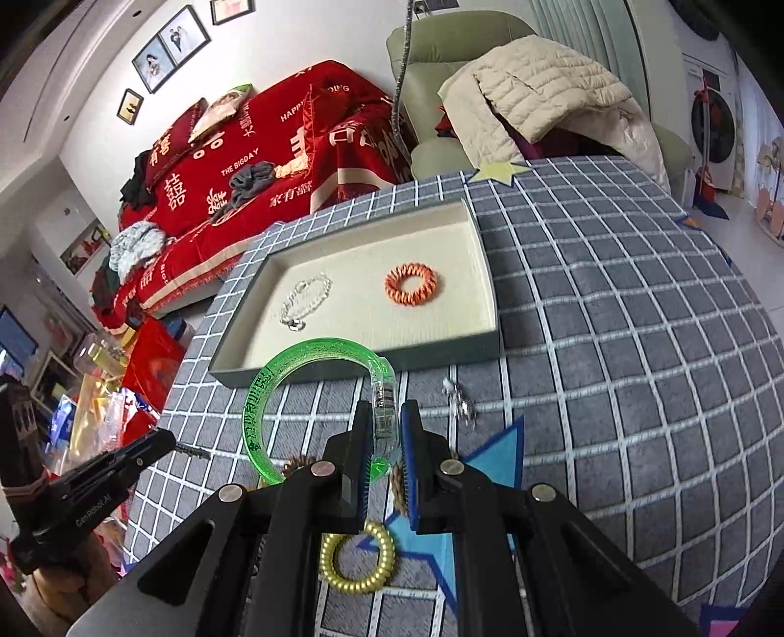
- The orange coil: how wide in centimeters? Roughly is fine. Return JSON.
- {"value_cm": 5}
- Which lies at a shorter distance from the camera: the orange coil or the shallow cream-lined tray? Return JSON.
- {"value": "shallow cream-lined tray"}
